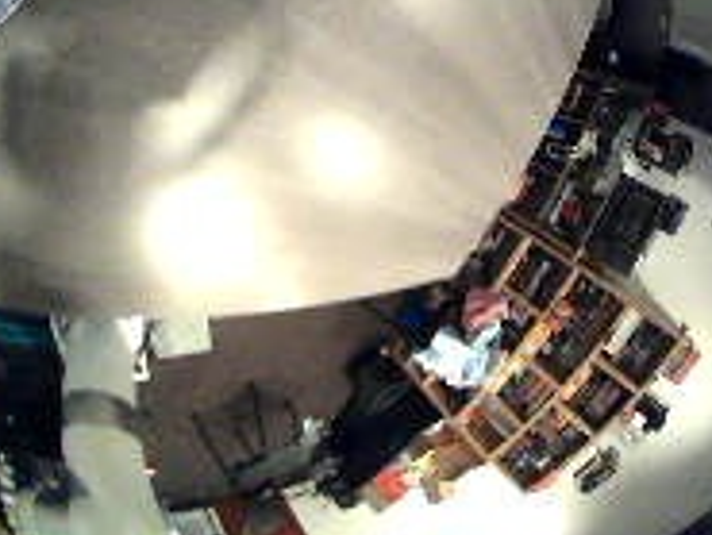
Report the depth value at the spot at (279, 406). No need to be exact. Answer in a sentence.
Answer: Its depth is about 2.1 meters.
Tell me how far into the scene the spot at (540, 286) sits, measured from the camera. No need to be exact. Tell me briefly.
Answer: Around 1.8 meters.
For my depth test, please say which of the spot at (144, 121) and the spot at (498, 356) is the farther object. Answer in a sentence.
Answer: The spot at (498, 356), it's more distant.
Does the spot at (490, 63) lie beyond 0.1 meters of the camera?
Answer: Yep.
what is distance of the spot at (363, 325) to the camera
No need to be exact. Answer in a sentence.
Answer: I'd estimate 1.9 meters.
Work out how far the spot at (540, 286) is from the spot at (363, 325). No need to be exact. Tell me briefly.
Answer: roughly 1.3 meters
